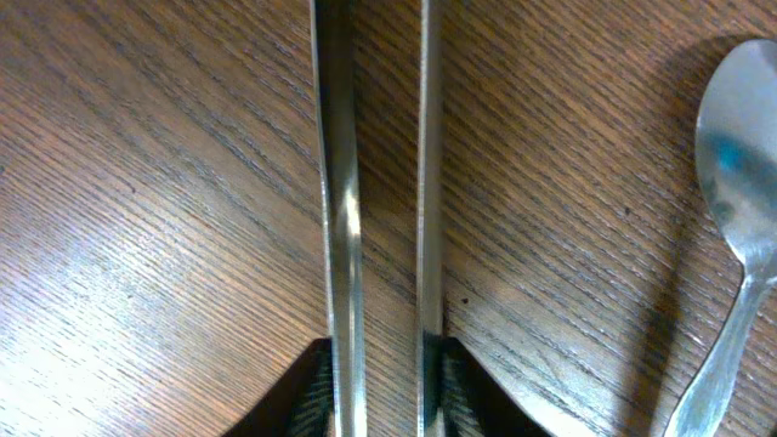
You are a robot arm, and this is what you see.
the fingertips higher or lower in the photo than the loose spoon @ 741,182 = Lower.
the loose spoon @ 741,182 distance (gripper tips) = 3.3 inches.
